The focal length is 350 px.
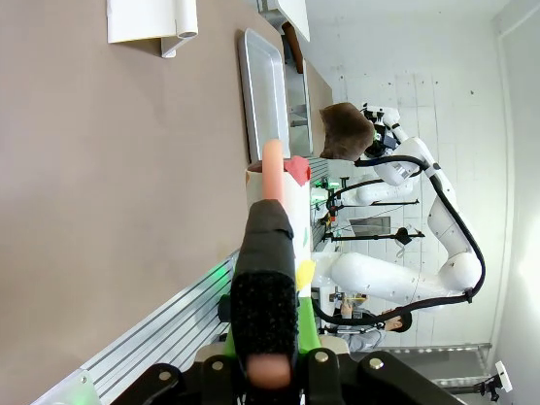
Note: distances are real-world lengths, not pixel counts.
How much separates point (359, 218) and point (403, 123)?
1331 mm

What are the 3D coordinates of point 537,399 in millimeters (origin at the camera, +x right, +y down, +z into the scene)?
(2583, 1811, 2247)

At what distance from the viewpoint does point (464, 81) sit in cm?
340.6

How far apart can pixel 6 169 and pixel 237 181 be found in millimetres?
516

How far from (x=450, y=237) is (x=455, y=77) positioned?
10.952 ft

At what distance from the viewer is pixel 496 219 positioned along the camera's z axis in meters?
3.442

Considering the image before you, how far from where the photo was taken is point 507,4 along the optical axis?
8.689 ft

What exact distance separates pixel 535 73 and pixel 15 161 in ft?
12.185

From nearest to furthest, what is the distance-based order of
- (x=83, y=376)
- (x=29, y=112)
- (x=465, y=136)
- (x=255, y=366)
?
(x=255, y=366)
(x=29, y=112)
(x=83, y=376)
(x=465, y=136)

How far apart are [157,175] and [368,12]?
13.080 feet

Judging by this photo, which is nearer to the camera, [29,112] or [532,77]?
[29,112]

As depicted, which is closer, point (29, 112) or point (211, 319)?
point (29, 112)

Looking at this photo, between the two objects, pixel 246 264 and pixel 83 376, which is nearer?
pixel 246 264

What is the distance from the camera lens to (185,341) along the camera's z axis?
0.700 metres

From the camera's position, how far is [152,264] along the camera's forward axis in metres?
0.451

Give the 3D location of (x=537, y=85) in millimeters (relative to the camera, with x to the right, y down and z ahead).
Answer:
(2484, -1151, 2479)

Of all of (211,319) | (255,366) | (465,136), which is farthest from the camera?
(465,136)

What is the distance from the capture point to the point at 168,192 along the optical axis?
1.619 ft

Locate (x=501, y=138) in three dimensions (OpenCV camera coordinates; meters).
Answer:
(2.600, -0.774, 3.325)

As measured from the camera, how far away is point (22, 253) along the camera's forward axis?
0.846 ft

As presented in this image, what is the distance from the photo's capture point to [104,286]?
1.172 feet

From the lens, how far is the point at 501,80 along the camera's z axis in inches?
127.17

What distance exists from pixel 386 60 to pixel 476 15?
1.250 meters
